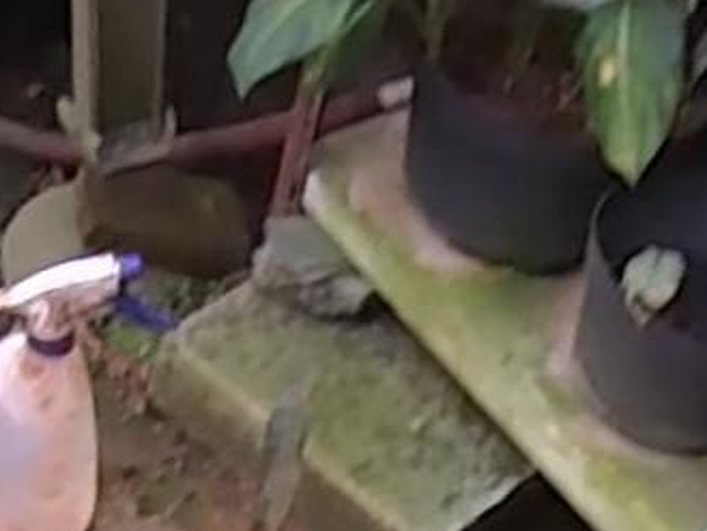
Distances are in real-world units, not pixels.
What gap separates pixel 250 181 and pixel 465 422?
34.3cm

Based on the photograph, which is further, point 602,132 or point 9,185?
point 9,185

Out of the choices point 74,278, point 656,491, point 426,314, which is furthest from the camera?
point 426,314

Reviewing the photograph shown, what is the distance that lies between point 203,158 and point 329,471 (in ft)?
1.423

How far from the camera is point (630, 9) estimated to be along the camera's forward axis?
0.836m

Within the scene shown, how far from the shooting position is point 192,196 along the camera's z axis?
120.4 centimetres

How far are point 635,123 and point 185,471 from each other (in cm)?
42.5

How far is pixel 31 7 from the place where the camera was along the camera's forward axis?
1410mm

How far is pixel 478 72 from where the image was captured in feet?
3.250

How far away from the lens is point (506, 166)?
3.276 ft

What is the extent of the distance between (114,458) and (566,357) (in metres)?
0.347

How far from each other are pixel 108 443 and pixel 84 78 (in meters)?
0.335

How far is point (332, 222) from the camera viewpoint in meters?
1.026

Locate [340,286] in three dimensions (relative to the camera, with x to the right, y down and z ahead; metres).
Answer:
(-0.011, 0.017, 1.035)

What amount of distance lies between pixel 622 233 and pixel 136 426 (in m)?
0.395

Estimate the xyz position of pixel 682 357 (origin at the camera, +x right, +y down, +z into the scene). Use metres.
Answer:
(0.214, 0.062, 0.915)

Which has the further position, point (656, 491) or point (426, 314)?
point (426, 314)

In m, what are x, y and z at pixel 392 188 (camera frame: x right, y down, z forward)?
(0.028, -0.059, 1.034)

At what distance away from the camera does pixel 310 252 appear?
1031 mm

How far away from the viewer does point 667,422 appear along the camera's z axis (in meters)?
0.911

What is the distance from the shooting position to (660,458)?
90.6 centimetres

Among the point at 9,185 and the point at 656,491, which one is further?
the point at 9,185

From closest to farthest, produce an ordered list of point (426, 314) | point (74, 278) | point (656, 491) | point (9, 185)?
point (74, 278)
point (656, 491)
point (426, 314)
point (9, 185)
